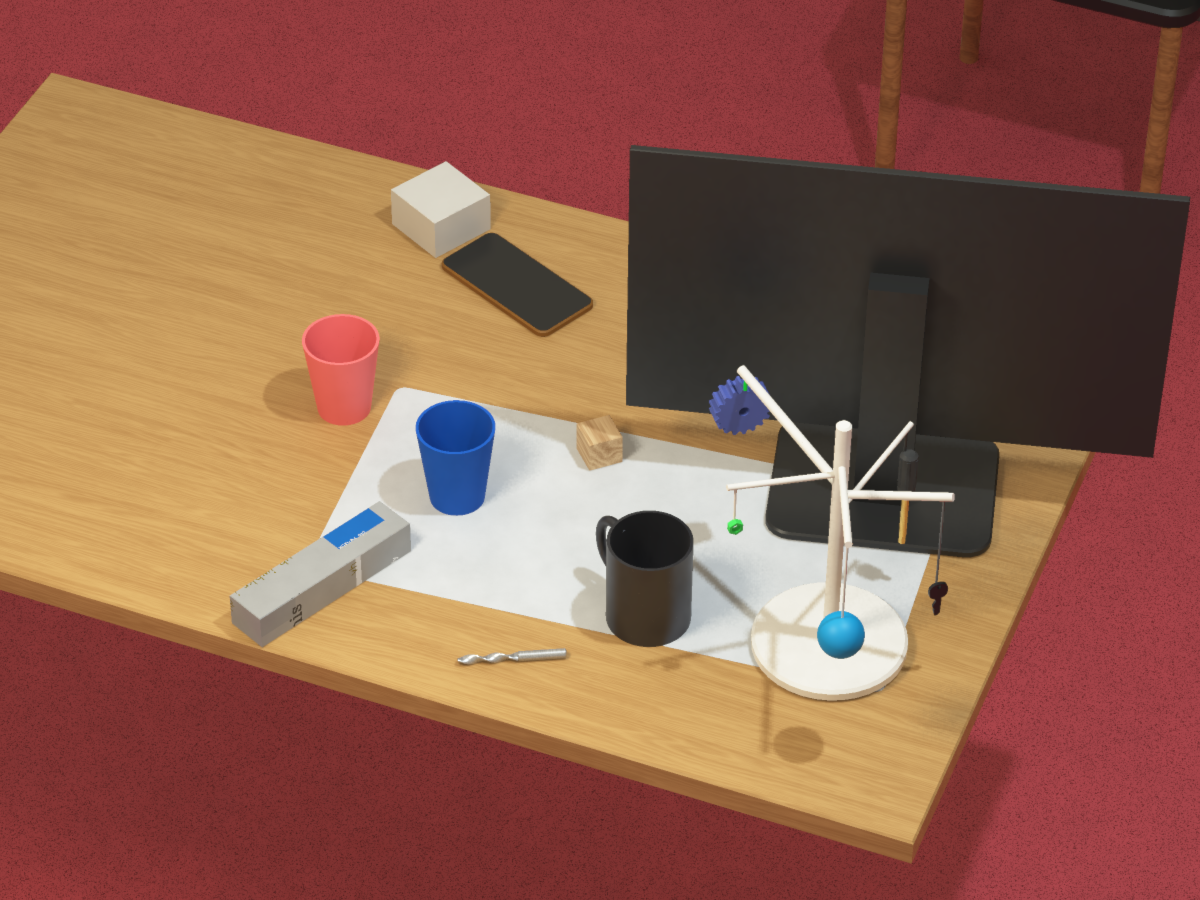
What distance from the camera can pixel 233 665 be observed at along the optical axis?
4689 mm

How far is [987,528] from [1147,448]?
17.2 cm

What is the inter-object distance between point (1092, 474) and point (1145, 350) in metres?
1.429

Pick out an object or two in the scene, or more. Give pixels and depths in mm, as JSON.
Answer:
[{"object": "phone", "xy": [517, 284], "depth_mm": 3925}, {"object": "cup", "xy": [456, 454], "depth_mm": 3609}]

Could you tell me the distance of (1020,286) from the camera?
350.8cm

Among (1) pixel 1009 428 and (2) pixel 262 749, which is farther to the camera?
(2) pixel 262 749

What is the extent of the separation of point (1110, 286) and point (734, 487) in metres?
0.416

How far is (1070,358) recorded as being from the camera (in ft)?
11.673

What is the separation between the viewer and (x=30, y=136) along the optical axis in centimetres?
411.5

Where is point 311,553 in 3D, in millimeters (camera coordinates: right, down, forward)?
(-274, 98, 3585)

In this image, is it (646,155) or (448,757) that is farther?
(448,757)

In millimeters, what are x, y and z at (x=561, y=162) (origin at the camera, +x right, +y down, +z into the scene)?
(-55, -413, 5431)

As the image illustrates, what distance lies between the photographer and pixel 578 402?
12.477 ft

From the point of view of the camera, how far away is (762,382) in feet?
11.531

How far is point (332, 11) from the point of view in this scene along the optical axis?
5.697 metres

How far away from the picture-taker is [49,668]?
468.3 centimetres

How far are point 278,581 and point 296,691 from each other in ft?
3.662
